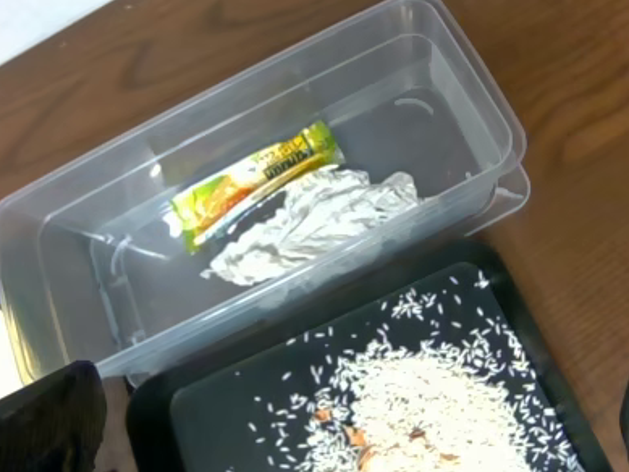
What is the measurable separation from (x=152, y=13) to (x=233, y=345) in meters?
0.32

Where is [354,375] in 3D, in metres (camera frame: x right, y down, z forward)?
(0.029, 0.096, 0.365)

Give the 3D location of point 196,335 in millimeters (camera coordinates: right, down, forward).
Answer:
(-75, 63, 346)

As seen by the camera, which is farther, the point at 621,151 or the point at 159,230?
the point at 159,230

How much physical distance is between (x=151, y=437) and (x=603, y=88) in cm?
41.1

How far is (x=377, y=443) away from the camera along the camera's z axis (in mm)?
350

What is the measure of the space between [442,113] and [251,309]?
20.0cm

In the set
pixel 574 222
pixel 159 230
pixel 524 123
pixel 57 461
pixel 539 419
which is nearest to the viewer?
pixel 57 461

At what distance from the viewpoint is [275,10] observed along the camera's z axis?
1.497ft

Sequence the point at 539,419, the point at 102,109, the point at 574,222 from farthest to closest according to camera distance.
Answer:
1. the point at 102,109
2. the point at 574,222
3. the point at 539,419

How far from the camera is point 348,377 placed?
1.201 feet

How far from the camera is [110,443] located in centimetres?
40.0

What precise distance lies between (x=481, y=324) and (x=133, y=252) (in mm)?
270

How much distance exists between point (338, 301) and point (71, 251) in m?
0.20

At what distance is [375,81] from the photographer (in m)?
0.38

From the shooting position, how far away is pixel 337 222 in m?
0.38

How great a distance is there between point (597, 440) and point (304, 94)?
291mm

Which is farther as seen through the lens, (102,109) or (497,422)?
(102,109)

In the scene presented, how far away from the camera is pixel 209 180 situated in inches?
15.58

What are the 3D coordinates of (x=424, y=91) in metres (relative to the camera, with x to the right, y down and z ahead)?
(0.084, -0.110, 0.390)

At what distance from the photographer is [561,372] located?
1.075 ft

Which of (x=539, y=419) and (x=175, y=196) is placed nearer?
(x=539, y=419)

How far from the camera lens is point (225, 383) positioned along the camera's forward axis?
387mm
